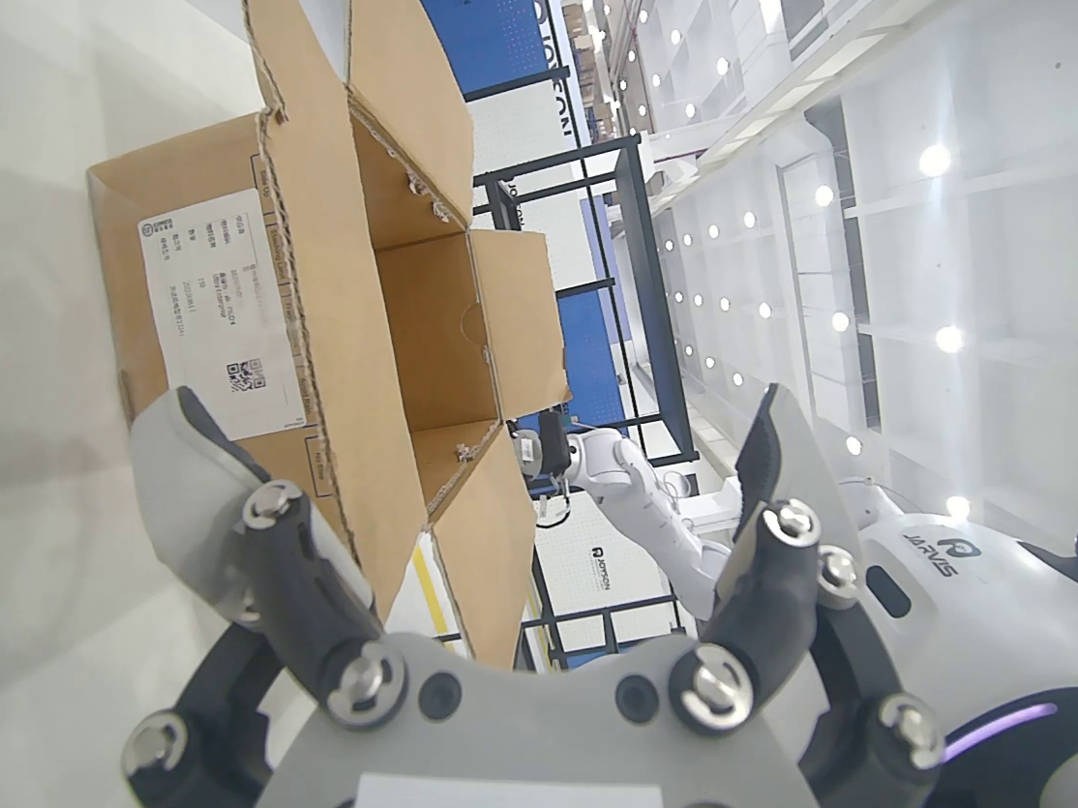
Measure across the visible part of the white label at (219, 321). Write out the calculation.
Real size ~ 12.8 cm
Edge pixels: (195, 204), (244, 438)
Size in pixels = sqrt((244 - 195)**2 + (438 - 204)**2) = 239 px
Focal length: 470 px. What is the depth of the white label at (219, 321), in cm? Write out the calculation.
Depth = focal length * real size / size in pixels = 470 * 12.8 / 239 = 25.2 cm
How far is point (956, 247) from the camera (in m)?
3.857
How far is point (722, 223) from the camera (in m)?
6.402
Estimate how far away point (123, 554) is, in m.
0.222
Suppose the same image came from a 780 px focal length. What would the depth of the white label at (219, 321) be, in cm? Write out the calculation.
Depth = focal length * real size / size in pixels = 780 * 12.8 / 239 = 41.8 cm
